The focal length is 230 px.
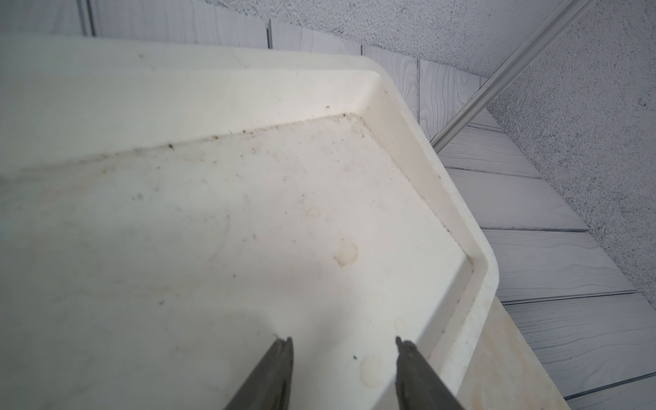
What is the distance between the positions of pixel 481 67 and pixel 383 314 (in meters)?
0.550

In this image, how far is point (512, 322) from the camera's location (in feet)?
1.774

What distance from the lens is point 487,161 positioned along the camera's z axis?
563 millimetres

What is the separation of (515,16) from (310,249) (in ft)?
1.768

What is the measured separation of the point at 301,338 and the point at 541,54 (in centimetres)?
66.2

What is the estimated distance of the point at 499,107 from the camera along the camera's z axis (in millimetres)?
533

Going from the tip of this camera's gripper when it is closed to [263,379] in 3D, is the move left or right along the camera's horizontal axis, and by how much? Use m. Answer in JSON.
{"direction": "left", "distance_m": 0.022}

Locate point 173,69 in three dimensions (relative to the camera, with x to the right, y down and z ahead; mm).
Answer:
(-69, -59, 98)

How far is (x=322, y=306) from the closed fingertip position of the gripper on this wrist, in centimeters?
2.7

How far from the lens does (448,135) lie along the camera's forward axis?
583 mm

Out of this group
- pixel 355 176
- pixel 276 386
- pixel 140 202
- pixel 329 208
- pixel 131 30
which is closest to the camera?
pixel 276 386

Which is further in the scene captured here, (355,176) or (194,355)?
(355,176)

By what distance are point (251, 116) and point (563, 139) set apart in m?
0.616

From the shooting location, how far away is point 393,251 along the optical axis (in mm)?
157

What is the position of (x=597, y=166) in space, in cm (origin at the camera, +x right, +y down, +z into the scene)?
(50.0, -9.0, 43.8)

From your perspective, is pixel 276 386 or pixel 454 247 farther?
pixel 454 247

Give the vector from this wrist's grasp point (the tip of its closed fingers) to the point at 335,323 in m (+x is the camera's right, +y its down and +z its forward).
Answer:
(0.000, 0.002, 0.025)

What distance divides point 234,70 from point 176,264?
90 millimetres

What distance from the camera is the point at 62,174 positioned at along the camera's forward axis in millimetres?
92

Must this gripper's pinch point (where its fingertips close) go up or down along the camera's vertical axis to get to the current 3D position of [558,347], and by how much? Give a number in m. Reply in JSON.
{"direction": "down", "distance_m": 0.238}

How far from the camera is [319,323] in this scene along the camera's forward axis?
4.60 inches

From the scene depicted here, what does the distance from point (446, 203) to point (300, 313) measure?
0.457 feet

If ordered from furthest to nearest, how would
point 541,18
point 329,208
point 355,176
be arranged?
1. point 541,18
2. point 355,176
3. point 329,208

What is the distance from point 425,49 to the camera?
0.381 metres

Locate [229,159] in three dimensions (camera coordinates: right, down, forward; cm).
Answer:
(-6.0, -3.0, 12.8)

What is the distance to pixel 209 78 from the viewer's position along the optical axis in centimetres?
10.8

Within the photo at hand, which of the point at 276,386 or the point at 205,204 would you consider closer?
the point at 276,386
